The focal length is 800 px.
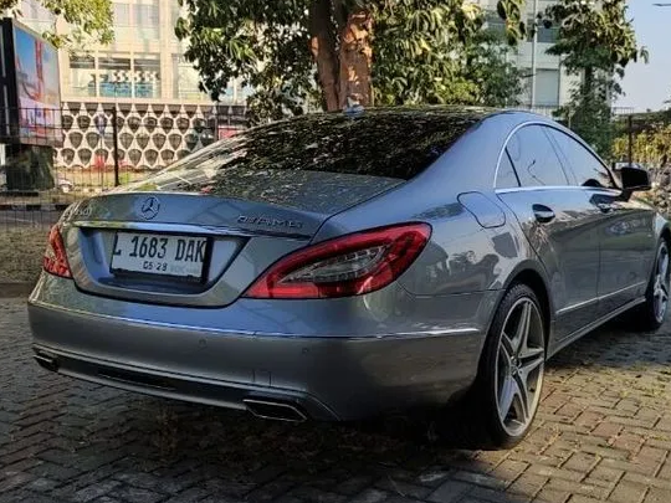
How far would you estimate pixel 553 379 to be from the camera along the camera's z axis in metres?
4.75

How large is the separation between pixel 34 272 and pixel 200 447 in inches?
228

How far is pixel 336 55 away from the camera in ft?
32.6

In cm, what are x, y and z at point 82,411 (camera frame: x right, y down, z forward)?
(-131, 83, 415)

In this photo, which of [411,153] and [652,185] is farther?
[652,185]

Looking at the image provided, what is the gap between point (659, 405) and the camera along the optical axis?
421 centimetres

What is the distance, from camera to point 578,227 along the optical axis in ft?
13.9

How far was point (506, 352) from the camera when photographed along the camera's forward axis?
3.45m

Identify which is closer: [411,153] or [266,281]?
[266,281]

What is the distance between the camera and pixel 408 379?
2.89 meters

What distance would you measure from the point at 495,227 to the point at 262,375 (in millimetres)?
1216

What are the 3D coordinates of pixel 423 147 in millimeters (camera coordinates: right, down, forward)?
(387, -459, 3536)

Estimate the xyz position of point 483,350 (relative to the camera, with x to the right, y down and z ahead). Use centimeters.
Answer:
(60, 40, 322)

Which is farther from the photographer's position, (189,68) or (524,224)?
(189,68)

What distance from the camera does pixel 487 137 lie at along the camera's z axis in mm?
3783

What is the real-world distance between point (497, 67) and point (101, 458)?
88.1ft

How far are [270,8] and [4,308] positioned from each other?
4.04 m

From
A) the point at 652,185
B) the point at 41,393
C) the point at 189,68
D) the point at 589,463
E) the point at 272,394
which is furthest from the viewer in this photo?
the point at 189,68

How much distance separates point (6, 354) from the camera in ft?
18.2

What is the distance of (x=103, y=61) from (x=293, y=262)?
46.1 m

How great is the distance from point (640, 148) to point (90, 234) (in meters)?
17.0

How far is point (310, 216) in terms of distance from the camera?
2842 millimetres

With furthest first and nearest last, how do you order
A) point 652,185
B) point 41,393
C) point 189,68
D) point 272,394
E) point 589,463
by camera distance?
point 189,68 > point 652,185 > point 41,393 > point 589,463 > point 272,394
